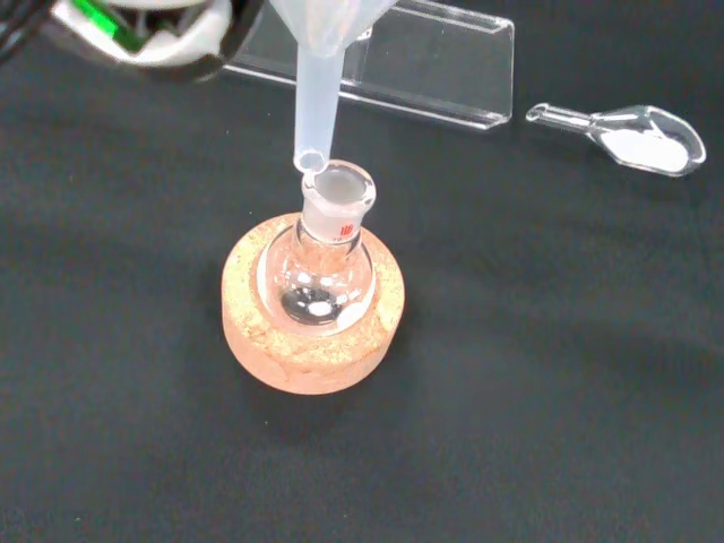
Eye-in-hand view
Along the viewing direction, how far away is the spot at pixel <53, 268>?
A: 12.2 inches B: 20.9 inches C: 35.7 inches
A
What's the depth of the spot at pixel <585, 65> in this frame?
A: 8.9 inches B: 75.3 inches C: 18.2 inches D: 37.0 inches
C
So how far away from us is the spot at pixel <70, 422> in this picture?
A: 40.5 inches B: 20.9 inches C: 10.8 inches D: 78.5 inches
C
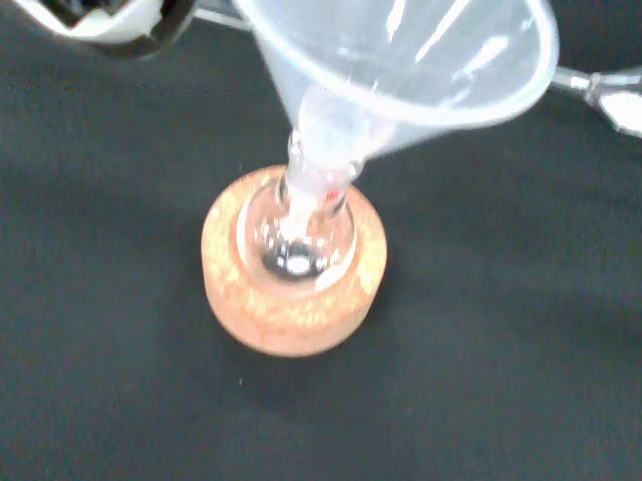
Along the viewing direction, how far away is the spot at pixel <315, 281>?
A: 9.6 inches B: 6.5 inches
A
What's the depth of the spot at pixel <87, 365> in this frame?
A: 6.6 inches B: 2.9 inches C: 4.4 inches D: 9.8 inches
D
So how far away from us is the spot at pixel <413, 320> in this picture?
A: 19.5 inches B: 34.7 inches C: 11.0 inches
C
